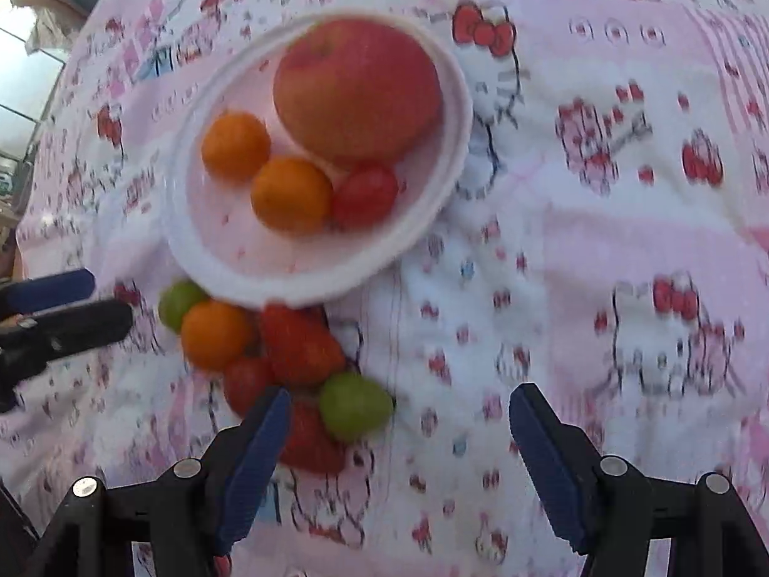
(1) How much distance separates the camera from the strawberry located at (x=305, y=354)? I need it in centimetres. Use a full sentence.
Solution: The range from the camera to the strawberry located at (x=305, y=354) is 16.7 cm.
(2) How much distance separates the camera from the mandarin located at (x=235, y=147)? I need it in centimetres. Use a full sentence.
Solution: The range from the camera to the mandarin located at (x=235, y=147) is 19.7 cm.
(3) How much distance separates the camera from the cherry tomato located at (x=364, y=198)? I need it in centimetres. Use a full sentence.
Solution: The range from the camera to the cherry tomato located at (x=364, y=198) is 18.2 cm.
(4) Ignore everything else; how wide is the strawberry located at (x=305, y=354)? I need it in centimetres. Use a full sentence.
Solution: The span of the strawberry located at (x=305, y=354) from edge to edge is 3.1 cm.
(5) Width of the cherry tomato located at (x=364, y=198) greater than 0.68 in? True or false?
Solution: True
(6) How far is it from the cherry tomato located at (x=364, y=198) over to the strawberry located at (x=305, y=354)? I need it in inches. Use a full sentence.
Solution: The estimated distance from the strawberry located at (x=305, y=354) to the cherry tomato located at (x=364, y=198) is 3.1 in.
